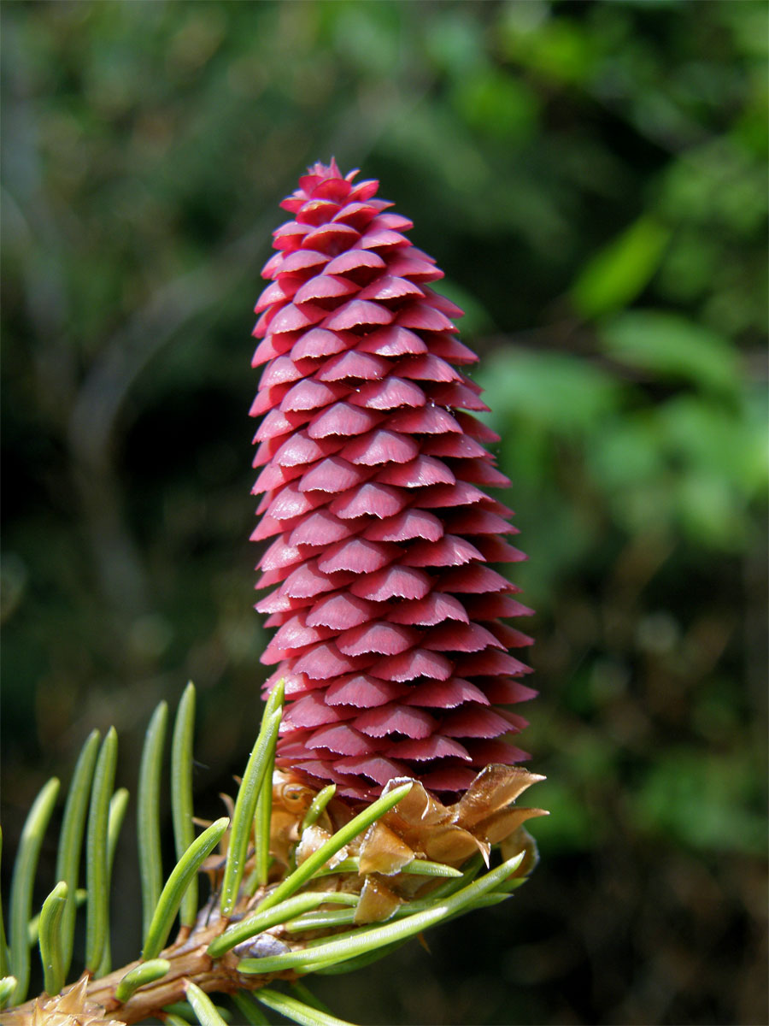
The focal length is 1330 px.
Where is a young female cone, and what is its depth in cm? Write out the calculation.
Position in the image: (379, 509)
Endpoints: (333, 165), (425, 786)
Apparent size = √((425 − 333)² + (786 − 165)²) = 628 px
Actual size ≈ 4.9 cm
Distance from the camera = focal length × actual size / apparent size = 1330 × 4.9 / 628 = 10.4 cm
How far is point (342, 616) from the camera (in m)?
0.103
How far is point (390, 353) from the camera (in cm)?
10.3
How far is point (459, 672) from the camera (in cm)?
10.5
